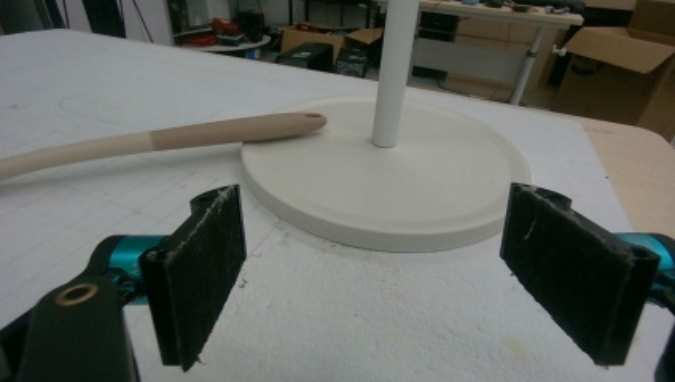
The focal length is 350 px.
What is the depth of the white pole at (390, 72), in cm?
23.8
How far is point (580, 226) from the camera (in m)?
0.072
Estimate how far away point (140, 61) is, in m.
0.448
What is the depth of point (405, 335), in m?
0.142
